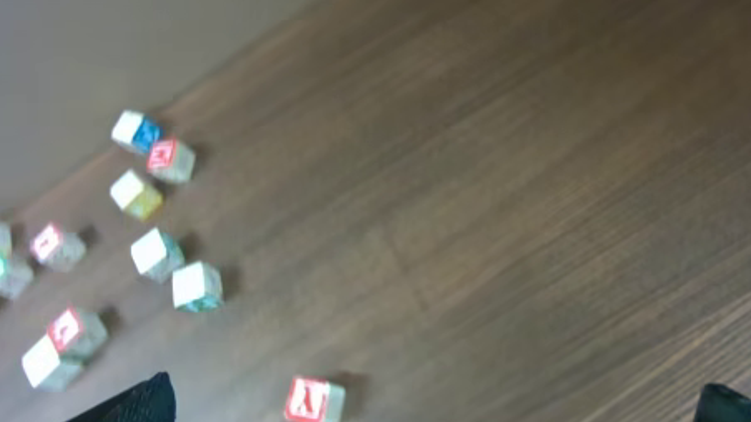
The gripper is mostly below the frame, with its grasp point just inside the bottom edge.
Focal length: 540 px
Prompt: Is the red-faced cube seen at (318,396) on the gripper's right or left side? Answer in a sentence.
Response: Pretty sure it's left.

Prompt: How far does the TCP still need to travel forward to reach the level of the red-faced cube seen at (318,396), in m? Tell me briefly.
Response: 0.225m in the pointing direction.

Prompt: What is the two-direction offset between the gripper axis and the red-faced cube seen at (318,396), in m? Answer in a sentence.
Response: Move the gripper 0.085m left and 0.211m down.

